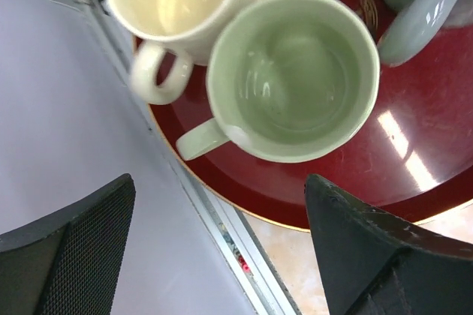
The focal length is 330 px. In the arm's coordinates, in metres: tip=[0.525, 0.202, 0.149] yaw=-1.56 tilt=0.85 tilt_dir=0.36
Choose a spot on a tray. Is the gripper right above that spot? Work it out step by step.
Tray: at (452, 156)
Going straight down, the gripper lands at: (274, 153)
Error right in the picture ≈ 0.124 m
Error up in the picture ≈ 0.003 m
Picture right, in the arm's axes = (cos(yaw), sin(yaw)) = (cos(-1.56), sin(-1.56)) = (0.011, -1.000)
Picture up, in the arm's axes = (-sin(yaw), cos(yaw)) = (1.000, 0.011)
Move = error right · picture right + error up · picture up = 0.124 · (0.011, -1.000) + 0.003 · (1.000, 0.011) = (0.004, -0.124) m
Goal = tip + move = (0.525, 0.202) + (0.004, -0.124) = (0.529, 0.078) m
Length of the move = √(0.004² + (-0.124)²) = 0.124 m
Lined up (within 0.02 m)? 0.124 ≥ 0.02, so no
